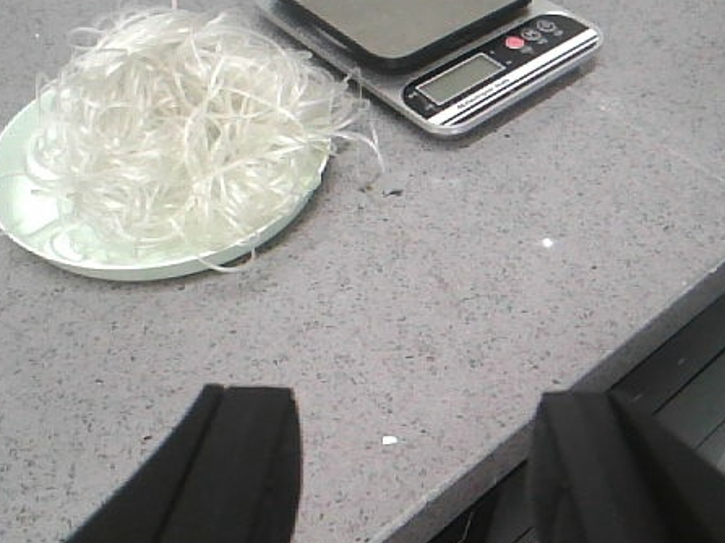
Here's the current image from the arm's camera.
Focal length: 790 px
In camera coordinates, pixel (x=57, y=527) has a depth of 32.4 centimetres.
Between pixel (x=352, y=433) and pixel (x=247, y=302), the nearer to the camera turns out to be pixel (x=352, y=433).
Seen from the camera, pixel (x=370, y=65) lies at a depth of 47.2 centimetres.
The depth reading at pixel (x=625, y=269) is 39.0 centimetres.
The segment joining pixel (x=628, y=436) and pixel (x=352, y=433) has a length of 24.9 centimetres.
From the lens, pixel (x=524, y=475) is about 37.6 centimetres away.
